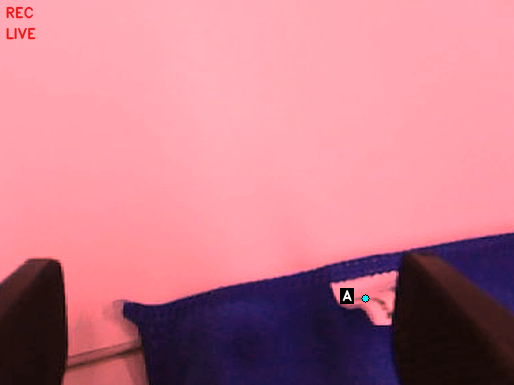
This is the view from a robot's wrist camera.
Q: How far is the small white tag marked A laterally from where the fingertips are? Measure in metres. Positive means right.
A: 0.043
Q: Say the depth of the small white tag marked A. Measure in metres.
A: 0.206
